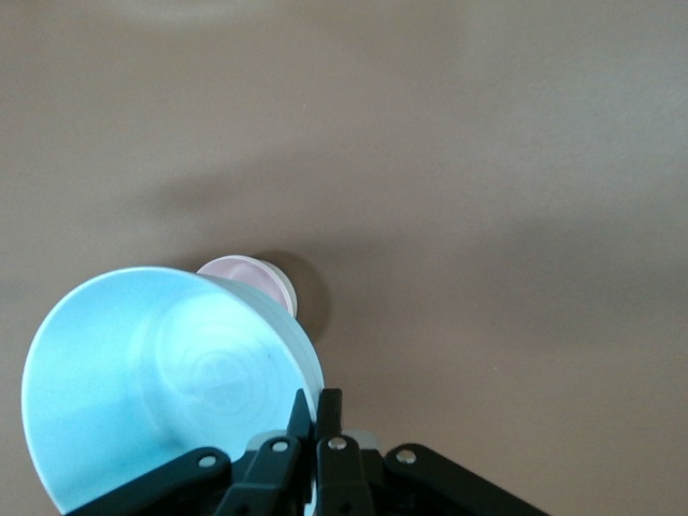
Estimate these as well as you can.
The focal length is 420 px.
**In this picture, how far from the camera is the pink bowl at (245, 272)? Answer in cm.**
40.5 centimeters.

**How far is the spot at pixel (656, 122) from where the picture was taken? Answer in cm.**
35.7 centimeters.

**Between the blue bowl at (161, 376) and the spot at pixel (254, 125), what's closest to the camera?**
The blue bowl at (161, 376).

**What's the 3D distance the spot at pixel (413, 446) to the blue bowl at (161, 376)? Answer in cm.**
12.5 centimeters.

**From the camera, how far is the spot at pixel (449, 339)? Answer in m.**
0.431 meters.

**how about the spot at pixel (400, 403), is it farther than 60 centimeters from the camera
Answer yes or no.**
No.

